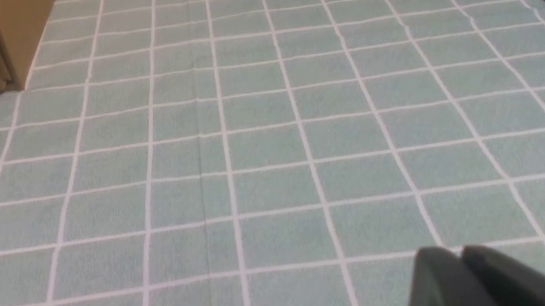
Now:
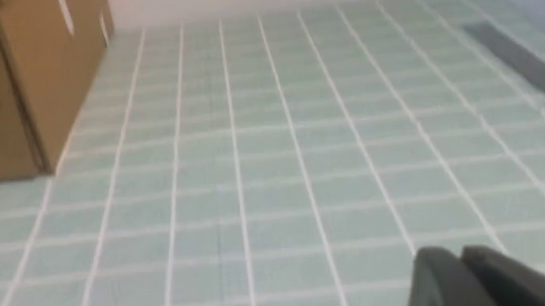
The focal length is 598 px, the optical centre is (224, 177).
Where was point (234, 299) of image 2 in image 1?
[216, 215]
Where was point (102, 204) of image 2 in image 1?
[76, 119]
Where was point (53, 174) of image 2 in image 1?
[22, 88]
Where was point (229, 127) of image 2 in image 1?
[208, 36]
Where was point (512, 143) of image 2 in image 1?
[503, 48]
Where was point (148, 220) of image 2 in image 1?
[124, 135]
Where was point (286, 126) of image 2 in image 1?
[268, 34]
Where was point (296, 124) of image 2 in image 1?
[278, 32]
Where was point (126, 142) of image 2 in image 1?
[98, 52]
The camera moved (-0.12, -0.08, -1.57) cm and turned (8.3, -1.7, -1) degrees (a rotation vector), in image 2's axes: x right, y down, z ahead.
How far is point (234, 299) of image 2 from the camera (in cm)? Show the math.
In image 1: (216, 215)
Lens distortion: small
With the camera's turn undone = (216, 215) rotated by (-8.3, 1.7, 1) degrees = (232, 303)
Parallax in y = 303 - 299 = 4 px, too small to triangulate
Estimated depth: about 32.9 cm
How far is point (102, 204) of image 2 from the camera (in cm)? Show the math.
In image 1: (76, 119)
Lens distortion: small
With the camera's turn undone = (76, 119) rotated by (-8.3, 1.7, 1) degrees = (96, 204)
Parallax in x = 96 - 102 = -6 px, too small to triangulate
Estimated depth: about 42.5 cm
